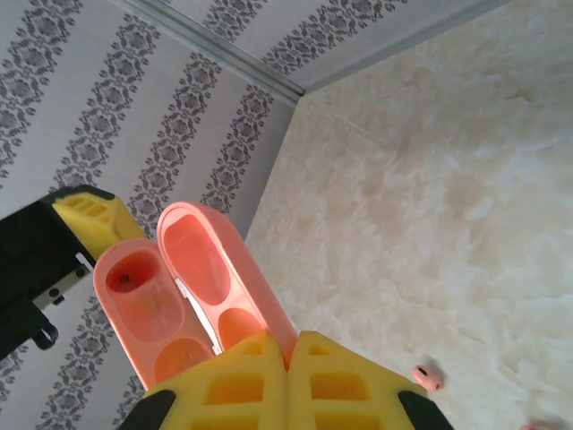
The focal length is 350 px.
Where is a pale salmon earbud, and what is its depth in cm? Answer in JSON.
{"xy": [424, 376], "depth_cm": 27.2}
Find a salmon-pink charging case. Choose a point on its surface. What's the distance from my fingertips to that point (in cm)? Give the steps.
Where the fingertips would meet: at (289, 351), depth ≈ 9.3 cm
Salmon-pink charging case: at (182, 297), depth ≈ 10.2 cm
Ahead = object depth - fingertip depth = 10.2 - 9.3 = 0.9 cm
Right of the fingertips ≈ -3.1 cm
Down from the fingertips ≈ -1.2 cm
Distance = √(ahead² + right² + down²) = √(0.9² + (-3.1)² + (-1.2)²) = 3.4 cm
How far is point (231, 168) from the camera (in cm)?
79.0
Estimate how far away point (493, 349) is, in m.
0.25
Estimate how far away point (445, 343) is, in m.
0.28
